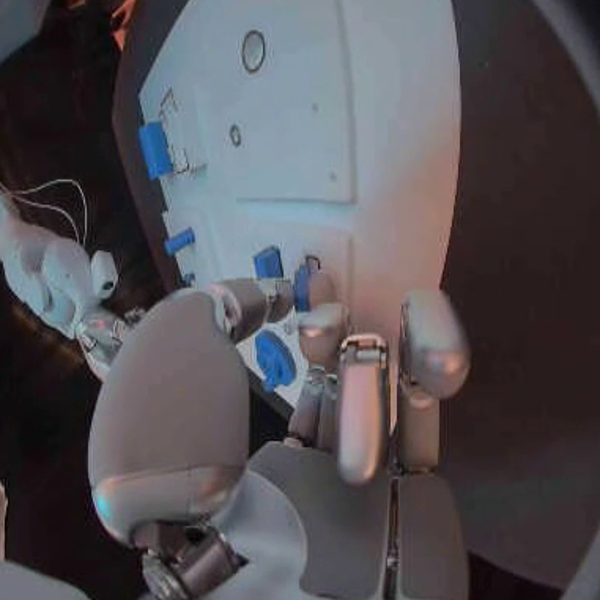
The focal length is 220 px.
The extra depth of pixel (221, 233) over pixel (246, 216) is 4.1 cm.
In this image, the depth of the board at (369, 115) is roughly 9.2 cm.
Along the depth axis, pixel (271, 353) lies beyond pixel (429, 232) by 14.5 cm.
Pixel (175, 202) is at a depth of 28.0 cm.
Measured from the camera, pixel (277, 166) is 13.4 cm away.
